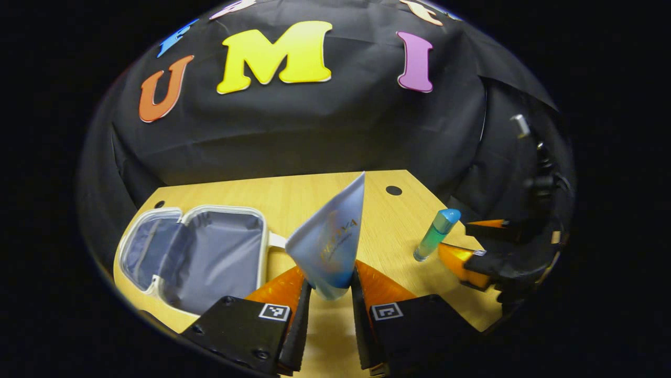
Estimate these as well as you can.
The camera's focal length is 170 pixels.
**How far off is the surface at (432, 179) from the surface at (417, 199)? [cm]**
26.3 centimetres

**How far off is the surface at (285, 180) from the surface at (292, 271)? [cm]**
44.3 centimetres

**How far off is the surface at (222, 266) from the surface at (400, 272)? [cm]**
34.4 centimetres

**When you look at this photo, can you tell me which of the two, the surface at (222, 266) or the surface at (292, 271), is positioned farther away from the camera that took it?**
the surface at (222, 266)

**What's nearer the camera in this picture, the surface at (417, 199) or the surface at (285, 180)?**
the surface at (417, 199)

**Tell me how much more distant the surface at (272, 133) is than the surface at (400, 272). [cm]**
17.8 centimetres

